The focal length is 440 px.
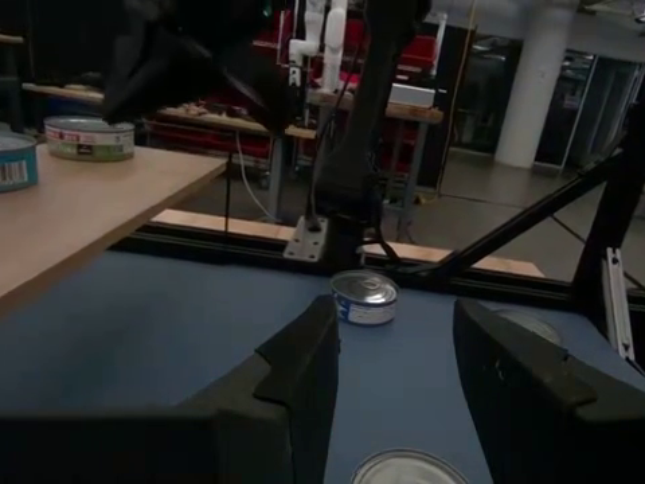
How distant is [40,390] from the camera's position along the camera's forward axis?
14.47 inches

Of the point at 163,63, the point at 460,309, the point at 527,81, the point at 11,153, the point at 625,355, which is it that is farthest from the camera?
the point at 527,81

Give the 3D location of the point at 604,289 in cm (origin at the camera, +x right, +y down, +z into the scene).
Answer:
(38.9, 6.6, 56.3)

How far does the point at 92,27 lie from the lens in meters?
3.434

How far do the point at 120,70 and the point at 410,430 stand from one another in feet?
1.174

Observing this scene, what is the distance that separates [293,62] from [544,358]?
281.2 cm

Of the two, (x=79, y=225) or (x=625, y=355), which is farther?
(x=625, y=355)

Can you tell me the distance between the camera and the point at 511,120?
14.665ft

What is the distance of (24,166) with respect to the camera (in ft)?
1.216

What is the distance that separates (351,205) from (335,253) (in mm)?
78

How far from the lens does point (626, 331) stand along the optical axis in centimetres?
52.7

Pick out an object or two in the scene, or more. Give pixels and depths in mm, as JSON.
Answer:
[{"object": "tin", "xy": [366, 296], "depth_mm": 515}]

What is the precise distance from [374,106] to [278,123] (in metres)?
0.282

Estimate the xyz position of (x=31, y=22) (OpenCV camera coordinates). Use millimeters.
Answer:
(-2111, -1605, 3378)

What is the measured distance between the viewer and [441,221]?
3384 mm

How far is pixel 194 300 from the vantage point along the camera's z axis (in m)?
0.524

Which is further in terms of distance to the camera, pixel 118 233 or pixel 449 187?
pixel 449 187

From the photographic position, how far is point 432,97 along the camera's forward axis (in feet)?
7.975
